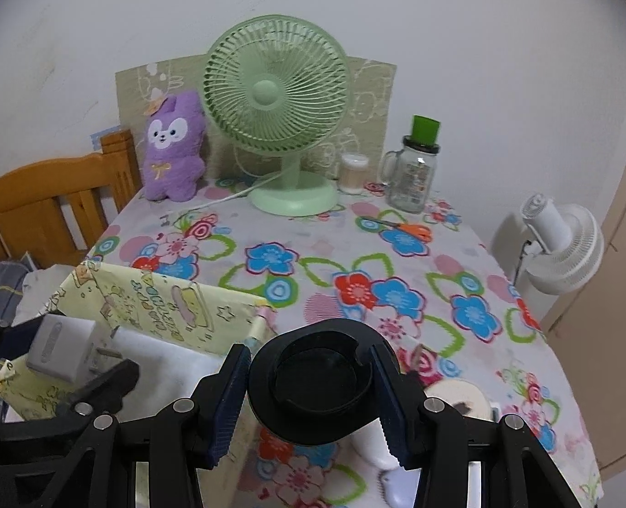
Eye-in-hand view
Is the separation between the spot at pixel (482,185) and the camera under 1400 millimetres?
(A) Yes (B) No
A

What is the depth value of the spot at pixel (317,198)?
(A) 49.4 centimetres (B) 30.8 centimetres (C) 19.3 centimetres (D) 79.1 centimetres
A

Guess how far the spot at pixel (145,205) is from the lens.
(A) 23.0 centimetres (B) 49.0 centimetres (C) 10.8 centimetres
B

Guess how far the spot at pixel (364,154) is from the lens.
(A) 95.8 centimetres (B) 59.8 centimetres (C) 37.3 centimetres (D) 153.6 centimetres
B

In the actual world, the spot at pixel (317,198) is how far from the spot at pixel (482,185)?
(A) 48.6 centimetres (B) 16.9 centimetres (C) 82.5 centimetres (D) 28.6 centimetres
A

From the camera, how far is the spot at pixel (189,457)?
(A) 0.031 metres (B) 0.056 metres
B

